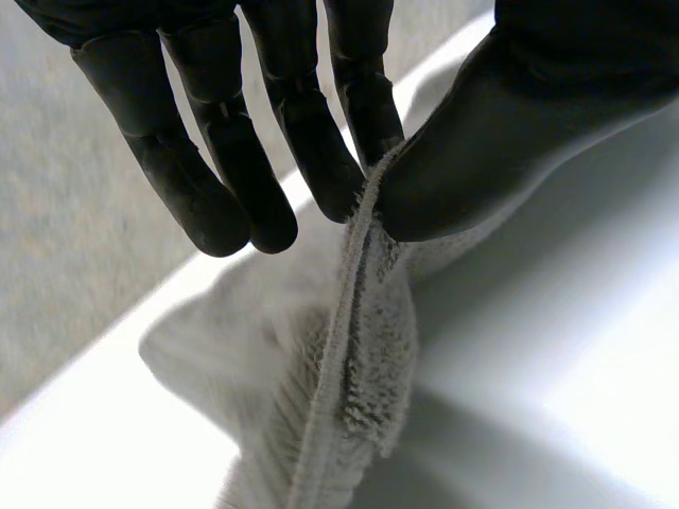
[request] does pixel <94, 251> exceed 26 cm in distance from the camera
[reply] yes
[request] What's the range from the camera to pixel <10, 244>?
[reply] ~54.6 cm
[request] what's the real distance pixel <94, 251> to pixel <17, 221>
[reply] ~9.8 cm
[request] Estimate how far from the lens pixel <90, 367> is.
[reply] ~53.4 cm
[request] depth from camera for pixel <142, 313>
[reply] ~58.9 cm
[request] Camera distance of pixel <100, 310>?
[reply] ~61.1 cm
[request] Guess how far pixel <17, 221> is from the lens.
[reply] ~54.7 cm
